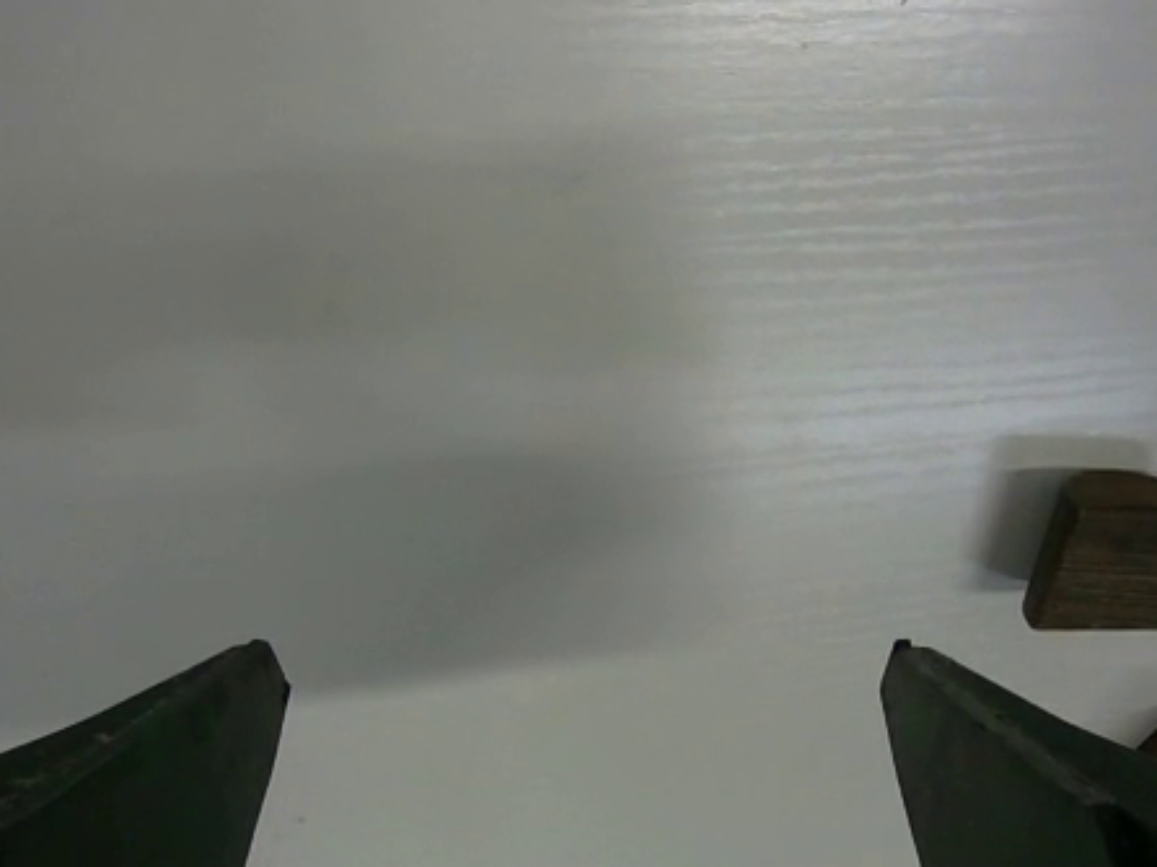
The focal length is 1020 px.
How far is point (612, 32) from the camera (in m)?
0.157
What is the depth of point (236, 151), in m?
0.158
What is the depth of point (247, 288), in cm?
16.9
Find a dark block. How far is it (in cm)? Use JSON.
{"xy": [1127, 549], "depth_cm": 20.1}
